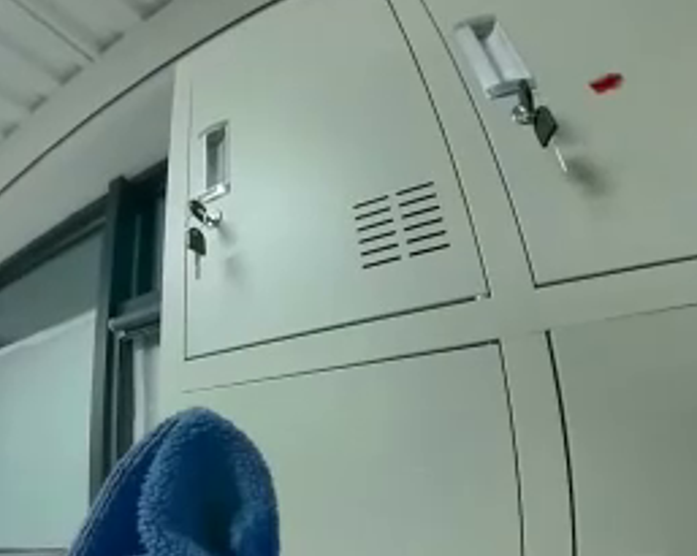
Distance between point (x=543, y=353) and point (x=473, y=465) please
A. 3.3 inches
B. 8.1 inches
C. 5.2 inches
A.
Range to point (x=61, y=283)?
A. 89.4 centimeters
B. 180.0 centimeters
B.
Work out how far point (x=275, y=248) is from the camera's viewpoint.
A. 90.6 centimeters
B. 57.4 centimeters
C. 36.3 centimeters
C.
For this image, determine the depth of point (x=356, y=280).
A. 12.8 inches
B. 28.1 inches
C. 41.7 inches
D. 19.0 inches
A.
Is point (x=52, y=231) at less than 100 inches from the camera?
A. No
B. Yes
B.
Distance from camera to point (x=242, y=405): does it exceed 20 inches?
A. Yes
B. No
B.
